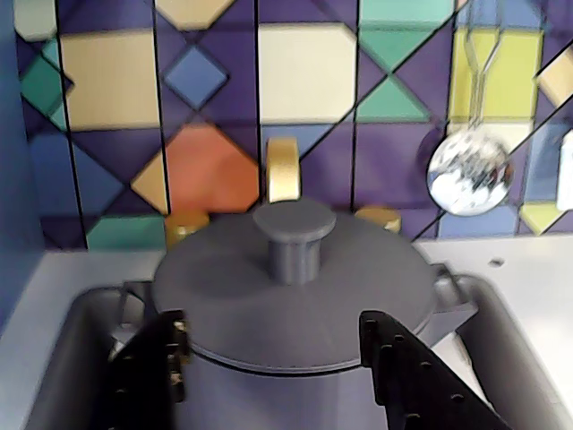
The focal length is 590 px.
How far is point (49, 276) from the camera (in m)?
0.342
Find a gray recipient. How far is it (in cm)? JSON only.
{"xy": [296, 394], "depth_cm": 16.4}
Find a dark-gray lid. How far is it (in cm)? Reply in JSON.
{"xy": [225, 296], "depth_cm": 18.5}
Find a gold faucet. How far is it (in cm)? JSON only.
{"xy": [283, 169], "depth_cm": 27.6}
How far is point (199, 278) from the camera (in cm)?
19.6
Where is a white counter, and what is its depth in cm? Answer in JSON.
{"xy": [527, 288], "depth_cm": 33.3}
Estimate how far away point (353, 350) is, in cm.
16.4
